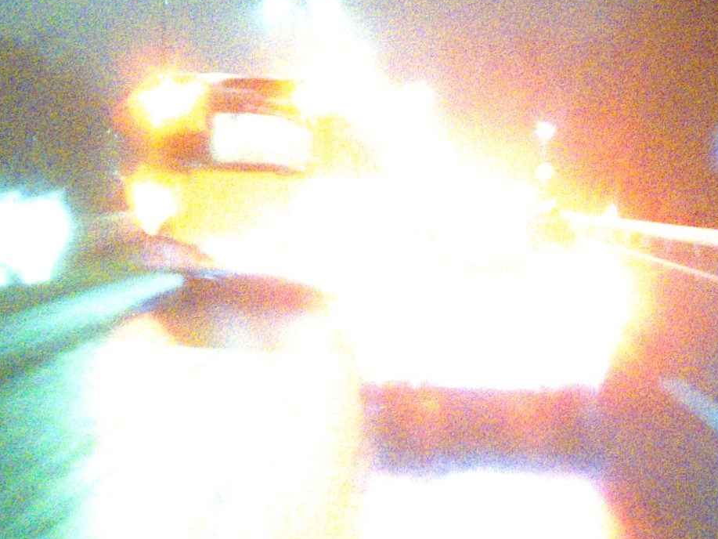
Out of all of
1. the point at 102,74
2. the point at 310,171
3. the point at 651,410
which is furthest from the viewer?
the point at 102,74

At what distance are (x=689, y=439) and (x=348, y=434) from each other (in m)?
2.24

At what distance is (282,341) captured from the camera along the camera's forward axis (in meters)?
18.1

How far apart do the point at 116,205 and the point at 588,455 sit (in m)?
24.2

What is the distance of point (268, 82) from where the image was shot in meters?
17.9

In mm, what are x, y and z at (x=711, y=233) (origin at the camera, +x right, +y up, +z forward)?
(7798, 748, 27477)

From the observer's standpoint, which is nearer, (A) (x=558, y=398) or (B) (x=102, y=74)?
(A) (x=558, y=398)

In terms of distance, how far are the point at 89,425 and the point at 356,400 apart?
1822mm

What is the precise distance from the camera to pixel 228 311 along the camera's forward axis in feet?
59.3

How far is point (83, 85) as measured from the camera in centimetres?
3059

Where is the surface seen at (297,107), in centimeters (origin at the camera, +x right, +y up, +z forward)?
(-87, 218, 1797)

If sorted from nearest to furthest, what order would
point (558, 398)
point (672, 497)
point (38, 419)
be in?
point (672, 497) → point (558, 398) → point (38, 419)

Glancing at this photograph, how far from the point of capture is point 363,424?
28.8 ft

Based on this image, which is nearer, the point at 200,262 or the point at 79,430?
the point at 79,430

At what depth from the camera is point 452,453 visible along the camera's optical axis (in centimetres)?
793

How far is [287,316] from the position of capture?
18256 mm

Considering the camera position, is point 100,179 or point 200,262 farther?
point 100,179

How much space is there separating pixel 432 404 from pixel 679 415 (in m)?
2.16

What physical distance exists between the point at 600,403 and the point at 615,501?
1.73 meters

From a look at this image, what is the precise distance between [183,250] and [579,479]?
11649 mm

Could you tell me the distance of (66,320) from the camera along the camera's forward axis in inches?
630

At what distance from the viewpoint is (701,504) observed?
21.0 ft

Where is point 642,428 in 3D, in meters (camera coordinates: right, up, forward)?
(1.91, -1.02, 8.44)
